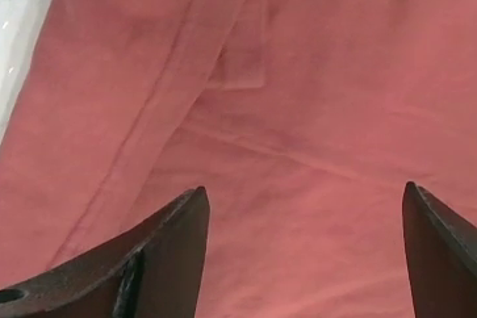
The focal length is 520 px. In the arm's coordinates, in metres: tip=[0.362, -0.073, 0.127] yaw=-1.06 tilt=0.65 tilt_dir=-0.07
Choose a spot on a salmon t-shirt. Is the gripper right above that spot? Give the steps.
Salmon t-shirt: at (250, 45)
Spot straight below the gripper: (215, 100)
Error right in the image ≈ 0.018 m
Error up in the image ≈ 0.026 m
Image right, in the arm's axes = (cos(yaw), sin(yaw)) = (cos(-1.06), sin(-1.06)) = (0.489, -0.872)
Image up, in the arm's axes = (-sin(yaw), cos(yaw)) = (0.872, 0.489)
Move = error right · image right + error up · image up = 0.018 · (0.489, -0.872) + 0.026 · (0.872, 0.489) = (0.031, -0.003) m
Target = tip + move = (0.362, -0.073) + (0.031, -0.003) = (0.393, -0.076) m
Distance to move = √(0.031² + (-0.003)²) = 0.031 m
Lined up (within 0.02 m)? 0.031 ≥ 0.02, so no
